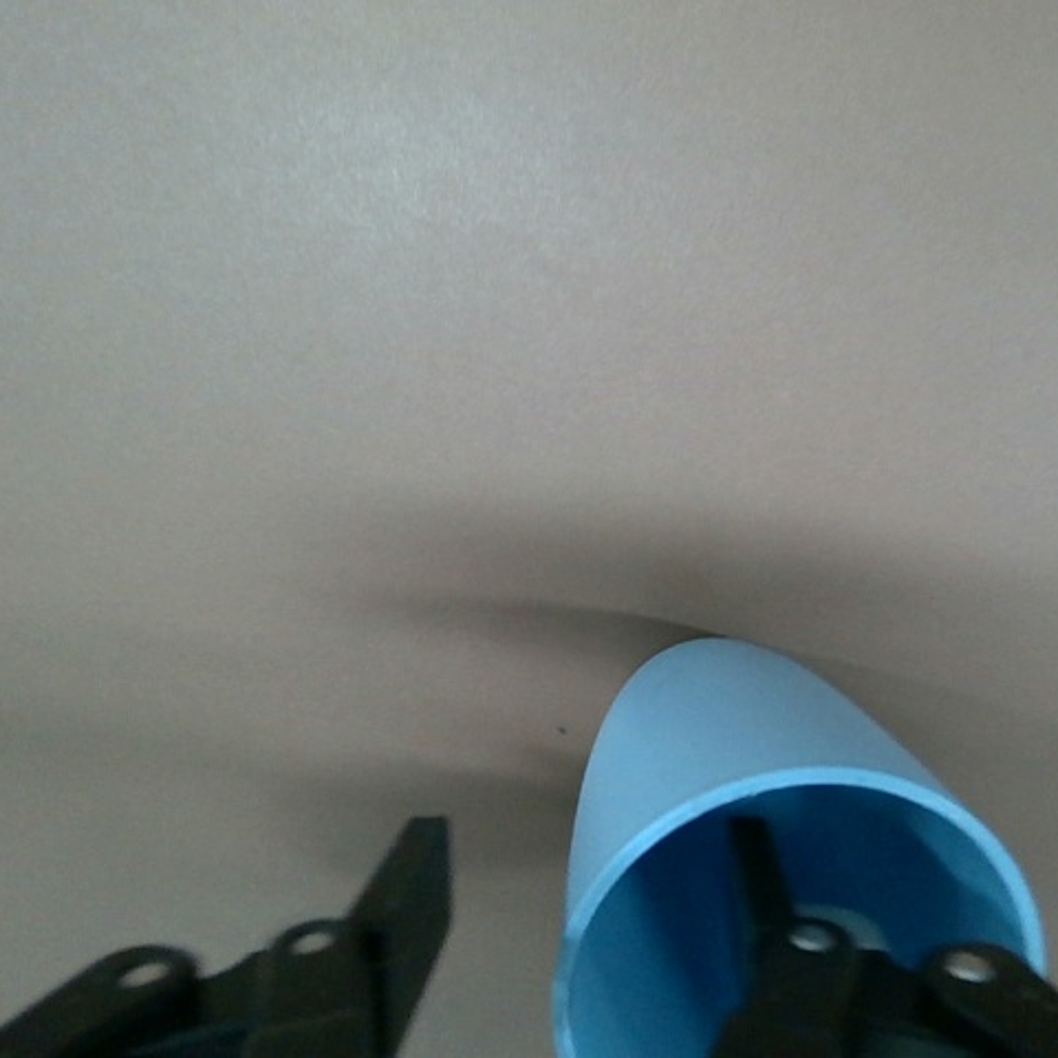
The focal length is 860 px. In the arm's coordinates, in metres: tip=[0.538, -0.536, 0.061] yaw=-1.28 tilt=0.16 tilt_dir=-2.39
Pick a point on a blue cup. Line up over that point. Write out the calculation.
Blue cup: at (699, 739)
Spot straight below the gripper: (585, 861)
Error right in the image ≈ 0.020 m
Error up in the image ≈ 0.029 m
Image right, in the arm's axes = (cos(yaw), sin(yaw)) = (cos(-1.28), sin(-1.28)) = (0.287, -0.958)
Image up, in the arm's axes = (-sin(yaw), cos(yaw)) = (0.958, 0.287)
Move = error right × image right + error up × image up = 0.020 × (0.287, -0.958) + 0.029 × (0.958, 0.287) = (0.034, -0.011) m
Target = tip + move = (0.538, -0.536) + (0.034, -0.011) = (0.572, -0.547) m
Distance to move = √(0.034² + (-0.011)²) = 0.036 m
Already lined up (within 0.02 m)? 0.036 ≥ 0.02, so no
